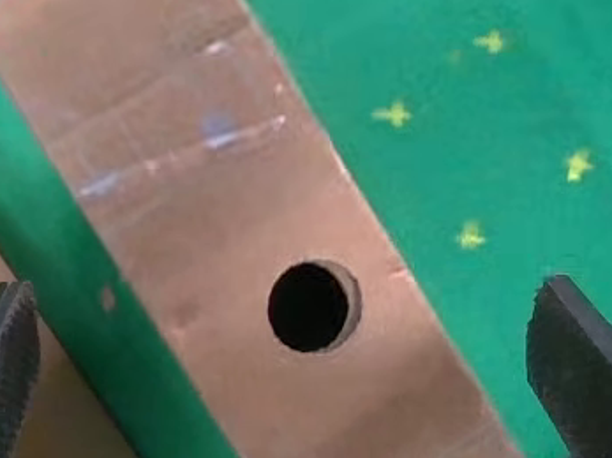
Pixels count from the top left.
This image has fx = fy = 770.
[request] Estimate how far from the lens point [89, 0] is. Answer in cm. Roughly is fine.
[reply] Around 15cm
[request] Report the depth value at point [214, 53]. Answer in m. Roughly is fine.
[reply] Around 0.15m
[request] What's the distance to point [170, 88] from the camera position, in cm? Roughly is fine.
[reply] Around 15cm
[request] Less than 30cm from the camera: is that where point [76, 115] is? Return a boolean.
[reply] True
